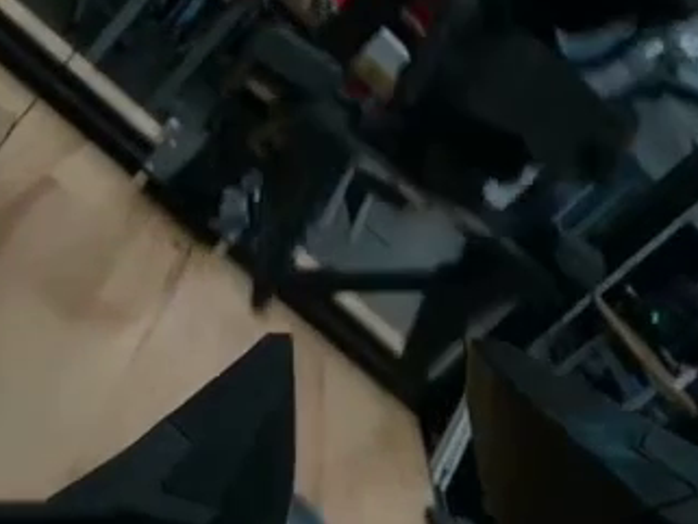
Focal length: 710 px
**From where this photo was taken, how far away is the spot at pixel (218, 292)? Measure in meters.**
0.686

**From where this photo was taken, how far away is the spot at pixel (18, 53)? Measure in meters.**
0.680

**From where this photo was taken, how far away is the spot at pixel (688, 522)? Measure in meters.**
0.057

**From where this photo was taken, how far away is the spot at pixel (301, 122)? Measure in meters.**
0.265

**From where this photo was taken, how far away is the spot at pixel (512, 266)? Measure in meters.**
0.312

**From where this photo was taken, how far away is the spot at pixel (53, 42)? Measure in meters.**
0.801

